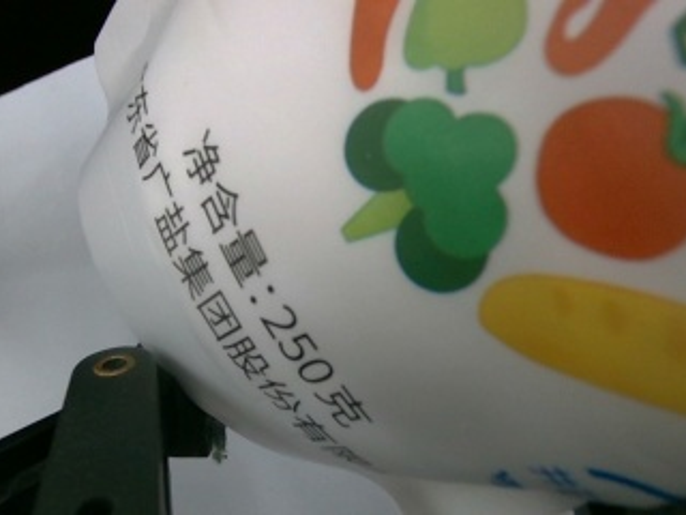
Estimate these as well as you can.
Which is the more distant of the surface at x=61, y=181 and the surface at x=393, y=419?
The surface at x=61, y=181
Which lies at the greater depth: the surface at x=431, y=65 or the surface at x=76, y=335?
The surface at x=76, y=335
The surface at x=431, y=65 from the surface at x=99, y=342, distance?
6.7 inches
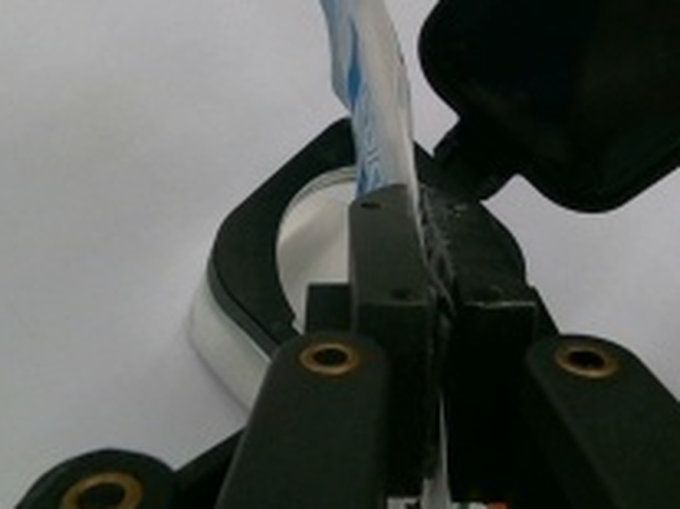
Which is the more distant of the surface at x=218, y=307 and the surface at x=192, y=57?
The surface at x=192, y=57
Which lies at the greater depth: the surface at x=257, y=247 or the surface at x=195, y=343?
The surface at x=195, y=343
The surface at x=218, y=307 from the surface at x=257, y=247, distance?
0.8 inches
